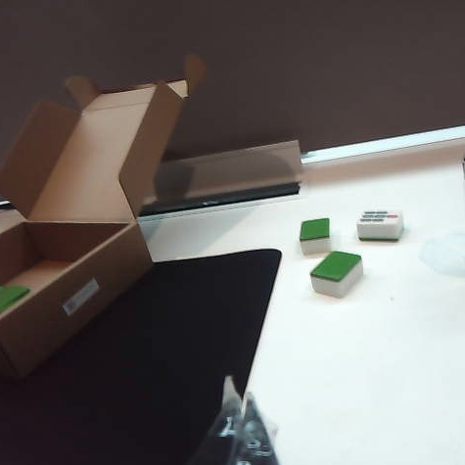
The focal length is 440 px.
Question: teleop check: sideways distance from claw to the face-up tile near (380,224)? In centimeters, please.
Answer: 10.5 cm right, approximately.

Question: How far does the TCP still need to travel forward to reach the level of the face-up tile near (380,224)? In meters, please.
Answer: Approx. 0.346 m.

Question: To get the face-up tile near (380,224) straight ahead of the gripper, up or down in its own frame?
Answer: It's down in the gripper's frame.

